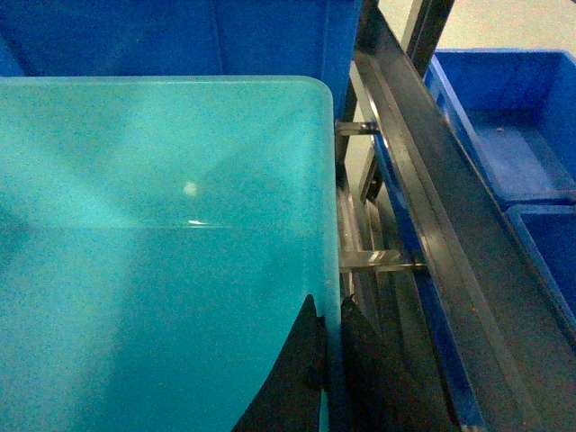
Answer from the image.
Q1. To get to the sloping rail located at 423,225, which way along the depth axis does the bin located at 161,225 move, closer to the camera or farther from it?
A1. Farther.

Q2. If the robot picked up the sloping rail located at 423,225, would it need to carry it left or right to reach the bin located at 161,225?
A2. Left.

